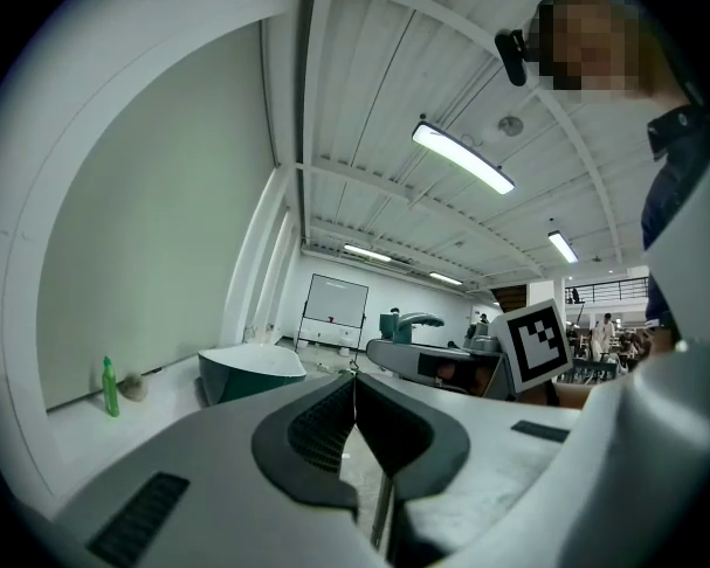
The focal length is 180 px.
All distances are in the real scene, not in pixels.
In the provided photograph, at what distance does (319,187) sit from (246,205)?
158.3cm

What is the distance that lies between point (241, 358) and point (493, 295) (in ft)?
21.237

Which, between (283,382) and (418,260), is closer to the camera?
(283,382)

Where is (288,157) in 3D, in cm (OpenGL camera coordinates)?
(-79.2, 152.4, -178.6)

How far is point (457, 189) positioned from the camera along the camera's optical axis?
2125 millimetres

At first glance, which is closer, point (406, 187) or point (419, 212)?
point (406, 187)

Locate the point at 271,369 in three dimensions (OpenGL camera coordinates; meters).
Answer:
(-0.947, -0.980, -1.787)

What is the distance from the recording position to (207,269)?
113.1cm

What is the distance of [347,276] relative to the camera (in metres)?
4.601

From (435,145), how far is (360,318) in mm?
3217

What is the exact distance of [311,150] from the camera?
1777 mm

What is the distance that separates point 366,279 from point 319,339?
78.46 inches

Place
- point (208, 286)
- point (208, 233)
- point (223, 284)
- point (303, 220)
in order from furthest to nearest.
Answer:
point (303, 220) → point (223, 284) → point (208, 286) → point (208, 233)

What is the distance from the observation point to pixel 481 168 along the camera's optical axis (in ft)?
4.442

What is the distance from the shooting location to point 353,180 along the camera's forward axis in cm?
219.6

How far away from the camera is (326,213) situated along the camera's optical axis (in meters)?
3.502

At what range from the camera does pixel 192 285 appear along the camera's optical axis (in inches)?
38.62

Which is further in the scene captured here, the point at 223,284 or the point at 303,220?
the point at 303,220

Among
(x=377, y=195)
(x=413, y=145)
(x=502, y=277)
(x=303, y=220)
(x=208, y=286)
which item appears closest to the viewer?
(x=208, y=286)

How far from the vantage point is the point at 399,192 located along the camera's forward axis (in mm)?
2313

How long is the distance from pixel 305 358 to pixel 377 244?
2.991 metres

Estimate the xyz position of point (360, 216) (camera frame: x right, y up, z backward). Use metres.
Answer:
(0.117, 1.349, -3.418)

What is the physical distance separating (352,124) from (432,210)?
5.270 ft
